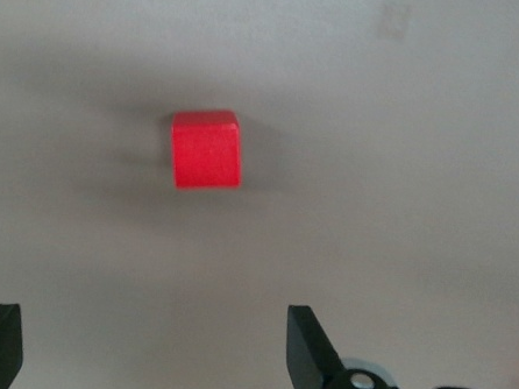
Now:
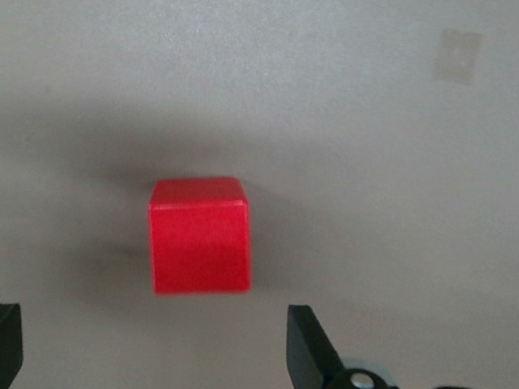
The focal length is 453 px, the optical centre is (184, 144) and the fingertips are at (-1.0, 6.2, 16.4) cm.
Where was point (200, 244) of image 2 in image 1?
[207, 155]
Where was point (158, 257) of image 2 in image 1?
[178, 164]
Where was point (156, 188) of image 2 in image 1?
[175, 117]
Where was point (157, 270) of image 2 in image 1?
[177, 173]
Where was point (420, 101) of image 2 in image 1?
[367, 55]
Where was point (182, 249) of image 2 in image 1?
[193, 160]
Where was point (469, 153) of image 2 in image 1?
[401, 93]
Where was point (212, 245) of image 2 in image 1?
[214, 155]
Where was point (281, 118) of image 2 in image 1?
[265, 67]
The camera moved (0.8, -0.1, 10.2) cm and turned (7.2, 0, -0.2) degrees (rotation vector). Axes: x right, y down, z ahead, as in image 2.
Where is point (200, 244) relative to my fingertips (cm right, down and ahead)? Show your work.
In image 1: (207, 155)
Lens distortion: small, but there's too little parallax to triangulate reliably
Estimated depth ≈ 22.2 cm
Right of the camera = (x − centre x) × depth ÷ focal length = (200 − 184) × 22.2 ÷ 453 = 0.8 cm
Down from the camera = (y − centre y) × depth ÷ focal length = (244 − 144) × 22.2 ÷ 453 = 4.9 cm
Offset = (right, down, depth) − fingertips = (0.8, 4.9, 22.2) − (-1.0, 6.2, 16.4) = (1.8, -1.3, 5.8) cm
If I closed now, would that point be between the fingertips? no
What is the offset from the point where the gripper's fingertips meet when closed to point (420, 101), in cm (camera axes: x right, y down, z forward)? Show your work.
In image 1: (367, 55)
Lens distortion: small
Corrected for the turn = (367, 55) rotated by (-7.2, 0, 0.2) degrees = (364, 114)
Disparity in x = 364 − 420 = -56 px
Pixels from centre = 364 − 184 = 180 px
Depth = (focal length × move right − pixels from centre × move ahead) ÷ disparity = (453 × 0.8 − 180 × 10.2) ÷ (-56) = (362.4 − 1836) ÷ (-56) = -1473.6 ÷ (-56) = 26.3 cm
Right of the camera = (x − centre x) × depth ÷ focal length = (420 − 184) × 26.3 ÷ 453 = 13.7 cm
Down from the camera = (y − centre y) × depth ÷ focal length = (101 − 144) × 26.3 ÷ 453 = -2.5 cm
Offset = (right, down, depth) − fingertips = (13.7, -2.5, 26.3) − (-1.0, 6.2, 16.4) = (14.7, -8.7, 9.9) cm
If I closed now, would that point be between the fingertips? no
